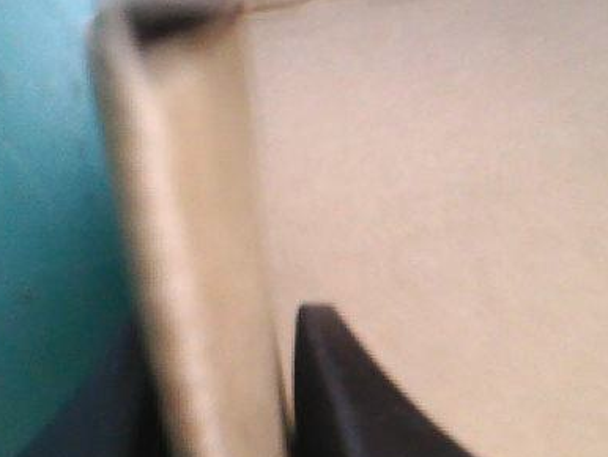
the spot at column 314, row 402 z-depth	0.101 m
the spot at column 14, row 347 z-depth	0.184 m
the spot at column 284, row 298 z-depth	0.174 m
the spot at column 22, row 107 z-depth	0.179 m
